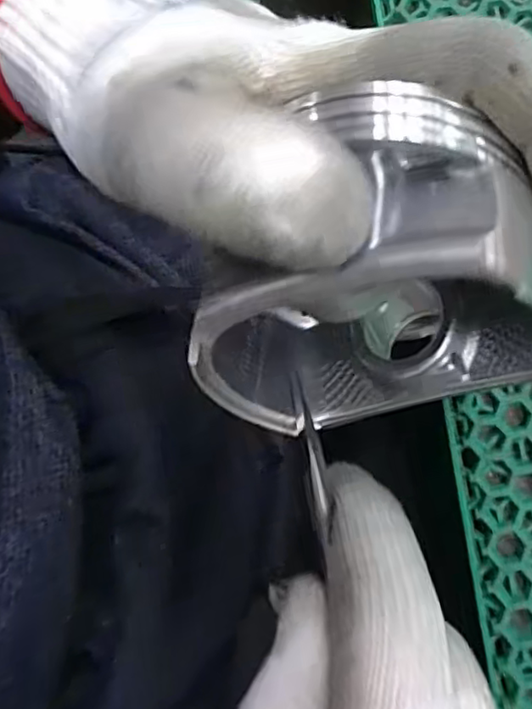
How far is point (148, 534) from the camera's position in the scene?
0.988ft

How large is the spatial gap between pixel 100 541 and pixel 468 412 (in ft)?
0.549

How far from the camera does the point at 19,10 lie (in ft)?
0.523

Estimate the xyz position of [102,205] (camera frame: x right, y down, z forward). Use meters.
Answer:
(-0.093, -0.097, 0.391)

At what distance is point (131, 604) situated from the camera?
0.992 ft

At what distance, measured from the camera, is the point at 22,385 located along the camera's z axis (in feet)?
0.823

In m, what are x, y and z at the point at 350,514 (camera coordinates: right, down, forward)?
(0.022, 0.035, 0.149)

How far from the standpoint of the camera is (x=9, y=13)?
16.0cm

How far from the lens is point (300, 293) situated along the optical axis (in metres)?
0.113

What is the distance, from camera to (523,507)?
20.5 centimetres

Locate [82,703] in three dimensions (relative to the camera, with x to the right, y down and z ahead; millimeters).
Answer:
(-63, 130, 297)

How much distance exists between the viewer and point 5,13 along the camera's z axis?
0.526 ft

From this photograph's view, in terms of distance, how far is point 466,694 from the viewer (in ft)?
0.456

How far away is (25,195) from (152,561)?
0.216m
